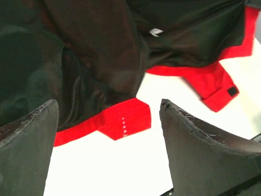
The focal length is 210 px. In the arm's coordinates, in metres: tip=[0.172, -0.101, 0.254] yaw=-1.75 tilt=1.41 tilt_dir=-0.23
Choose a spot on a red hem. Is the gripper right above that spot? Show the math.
Red hem: pixel (123, 124)
Going straight down, the gripper lands at: (63, 159)
Gap right in the picture ≈ 0.097 m
Gap up in the picture ≈ 0.060 m
Picture right, in the arm's axes = (cos(yaw), sin(yaw)) = (cos(-1.75), sin(-1.75)) = (-0.178, -0.984)
Picture up, in the arm's axes = (-sin(yaw), cos(yaw)) = (0.984, -0.178)
Move = gap right × picture right + gap up × picture up = 0.097 × (-0.178, -0.984) + 0.060 × (0.984, -0.178) = (0.042, -0.106) m
Target = tip + move = (0.172, -0.101) + (0.042, -0.106) = (0.214, -0.207) m
Length of the move = √(0.042² + (-0.106)²) = 0.114 m
Lined up (within 0.02 m)? 0.114 ≥ 0.02, so no
